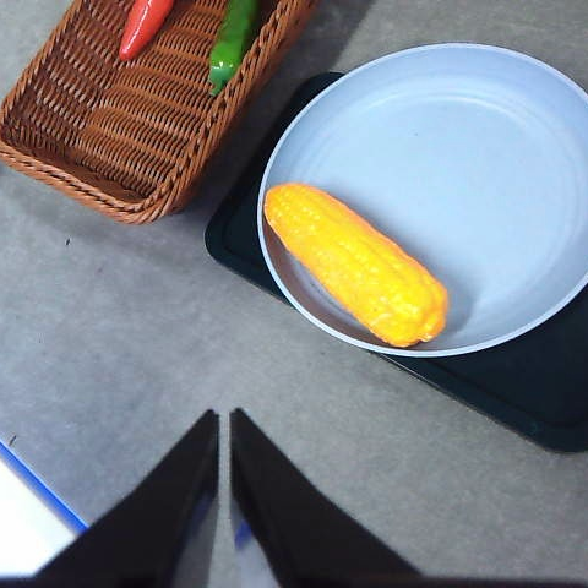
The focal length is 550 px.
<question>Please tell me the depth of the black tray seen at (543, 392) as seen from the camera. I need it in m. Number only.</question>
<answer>0.287</answer>
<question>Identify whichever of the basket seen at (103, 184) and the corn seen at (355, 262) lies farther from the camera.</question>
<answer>basket</answer>
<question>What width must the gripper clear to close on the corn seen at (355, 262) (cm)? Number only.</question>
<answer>4.6</answer>
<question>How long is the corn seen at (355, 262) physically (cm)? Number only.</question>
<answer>13.1</answer>
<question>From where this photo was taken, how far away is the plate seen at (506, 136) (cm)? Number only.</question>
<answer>33.8</answer>
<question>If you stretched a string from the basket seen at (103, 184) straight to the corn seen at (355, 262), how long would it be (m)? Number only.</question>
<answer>0.202</answer>
